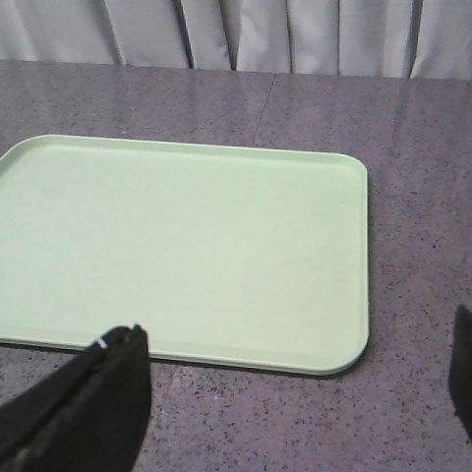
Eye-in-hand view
Please say distance from gripper finger tip until the tray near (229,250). Answer in centimetres. 29.9 cm
